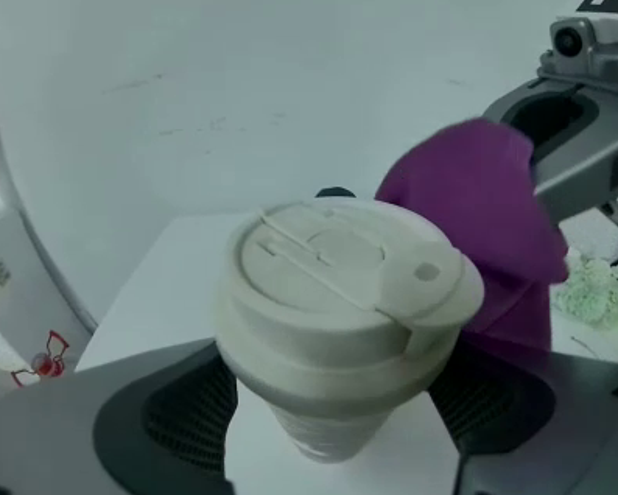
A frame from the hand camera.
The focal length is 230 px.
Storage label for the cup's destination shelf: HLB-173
Q1. What is the distance between the camera and pixel x=414, y=416? Don't use digits.
A1. Nineteen centimetres

Q2. How far away from the viewer does pixel x=119, y=204 sit? Don't use digits.
A2. Fifty-one centimetres

Q3. How far off is the lid located at x=341, y=299 from whoever took this picture? Don't use digits.
A3. Five centimetres

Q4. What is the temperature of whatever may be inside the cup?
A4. The temperature of any contents cannot be determined from the photo.

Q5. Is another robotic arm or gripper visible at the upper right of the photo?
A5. Yes, it is.

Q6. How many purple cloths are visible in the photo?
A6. There is one purple cloth visible.

Q7. At what distance from the camera does pixel x=162, y=170 appear? Don't use digits.
A7. Forty-eight centimetres

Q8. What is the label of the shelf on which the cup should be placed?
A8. The cup should be placed on the shelf labelled HLB-173.

